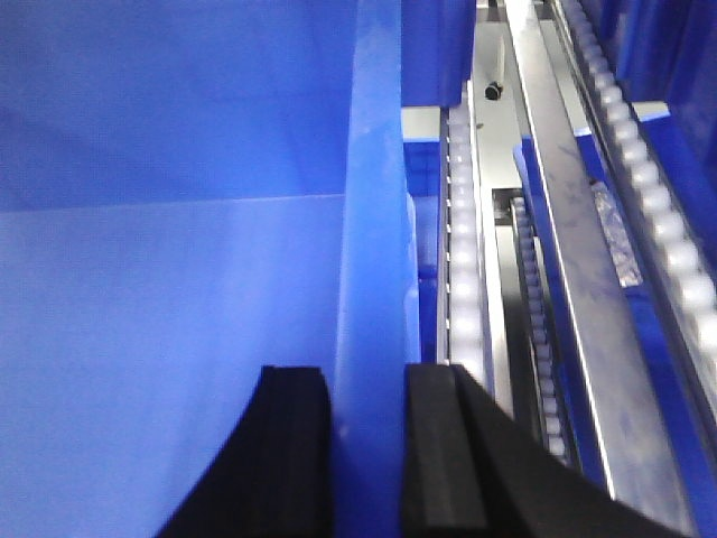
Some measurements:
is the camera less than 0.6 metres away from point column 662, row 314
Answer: yes
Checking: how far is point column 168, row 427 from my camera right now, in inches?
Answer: 11 inches
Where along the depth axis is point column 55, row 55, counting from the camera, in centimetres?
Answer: 26 centimetres
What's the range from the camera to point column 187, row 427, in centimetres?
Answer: 28 centimetres
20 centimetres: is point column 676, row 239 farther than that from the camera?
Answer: yes
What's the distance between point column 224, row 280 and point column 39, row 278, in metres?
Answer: 0.12 metres
